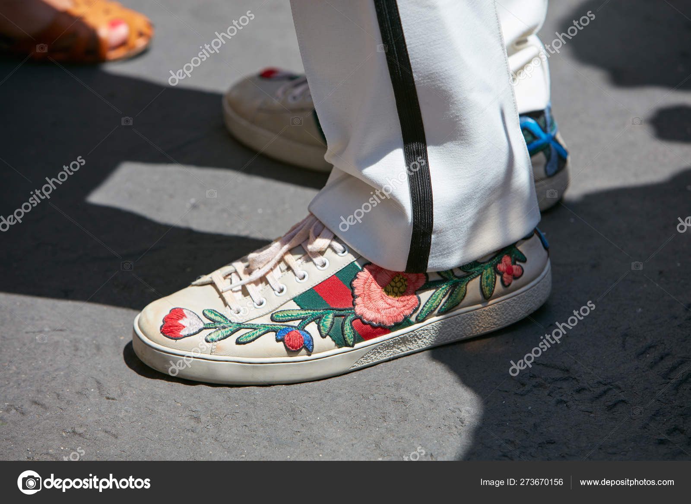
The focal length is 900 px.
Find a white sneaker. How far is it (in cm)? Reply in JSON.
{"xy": [330, 311], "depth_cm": 59.4}
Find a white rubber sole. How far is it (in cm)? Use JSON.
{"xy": [350, 356], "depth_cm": 60.1}
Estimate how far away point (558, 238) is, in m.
0.731
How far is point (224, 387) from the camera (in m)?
0.600
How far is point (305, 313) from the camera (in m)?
0.592
